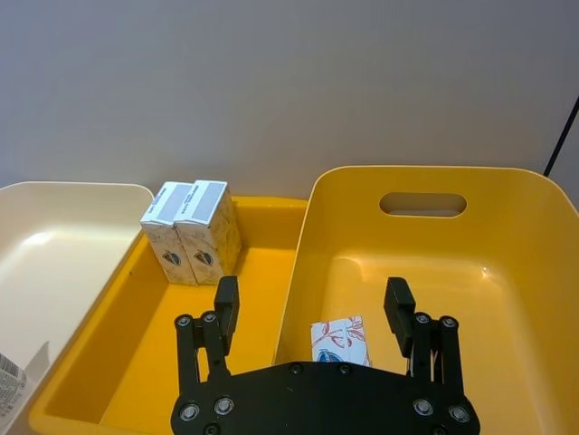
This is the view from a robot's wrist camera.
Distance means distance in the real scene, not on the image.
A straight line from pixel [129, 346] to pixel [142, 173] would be 18.7 cm long.
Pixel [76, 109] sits 36.0 cm from the camera.
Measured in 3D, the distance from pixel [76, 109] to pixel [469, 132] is 37.6 cm.
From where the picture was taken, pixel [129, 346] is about 33.6 cm away.
